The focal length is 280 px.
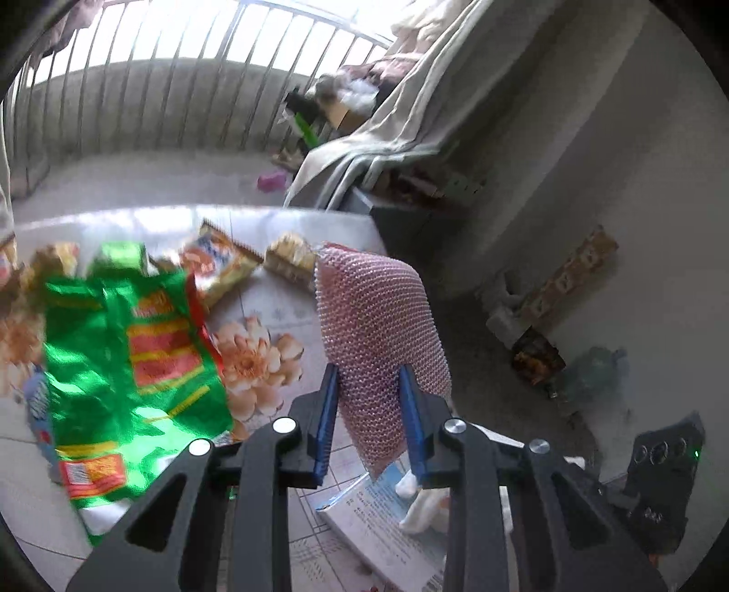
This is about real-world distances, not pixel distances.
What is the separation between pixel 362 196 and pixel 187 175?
104.6 cm

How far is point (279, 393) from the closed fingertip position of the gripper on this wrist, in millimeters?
132

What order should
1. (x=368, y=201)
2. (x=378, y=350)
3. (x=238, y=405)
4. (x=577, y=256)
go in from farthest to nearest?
(x=577, y=256), (x=368, y=201), (x=238, y=405), (x=378, y=350)

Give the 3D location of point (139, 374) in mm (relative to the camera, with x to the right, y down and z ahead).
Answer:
(-179, 54, 165)

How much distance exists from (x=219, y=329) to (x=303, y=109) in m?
1.254

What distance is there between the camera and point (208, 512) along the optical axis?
0.161 feet

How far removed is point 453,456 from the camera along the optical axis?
6.8cm

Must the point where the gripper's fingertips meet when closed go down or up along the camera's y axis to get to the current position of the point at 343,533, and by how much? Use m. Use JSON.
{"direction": "down", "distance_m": 0.122}

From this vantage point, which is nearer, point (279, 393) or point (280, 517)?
point (280, 517)

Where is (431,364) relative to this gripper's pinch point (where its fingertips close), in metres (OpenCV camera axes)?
(0.033, -0.007, 0.003)

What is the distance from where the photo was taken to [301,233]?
381 mm

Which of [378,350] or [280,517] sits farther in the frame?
[378,350]

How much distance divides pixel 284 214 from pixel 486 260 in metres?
1.062

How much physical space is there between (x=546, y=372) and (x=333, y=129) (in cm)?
154.1

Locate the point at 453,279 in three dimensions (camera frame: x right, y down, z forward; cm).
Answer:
(41.4, -13.0, 126.2)

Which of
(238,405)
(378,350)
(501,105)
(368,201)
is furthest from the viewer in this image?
(501,105)

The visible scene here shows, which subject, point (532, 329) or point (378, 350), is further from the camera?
point (532, 329)

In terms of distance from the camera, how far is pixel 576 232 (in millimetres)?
1137

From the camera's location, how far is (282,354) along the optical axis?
0.257m

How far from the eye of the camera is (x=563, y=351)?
4.390ft

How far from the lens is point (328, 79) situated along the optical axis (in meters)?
0.975

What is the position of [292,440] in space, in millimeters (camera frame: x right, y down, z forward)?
(-21, 39, 74)

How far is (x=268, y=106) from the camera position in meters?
1.349

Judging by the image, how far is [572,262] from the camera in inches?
43.95

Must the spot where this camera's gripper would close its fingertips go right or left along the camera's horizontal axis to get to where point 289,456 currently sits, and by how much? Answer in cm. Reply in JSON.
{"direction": "left", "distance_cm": 2.1}

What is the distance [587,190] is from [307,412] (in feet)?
5.433

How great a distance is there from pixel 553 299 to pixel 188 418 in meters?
1.544
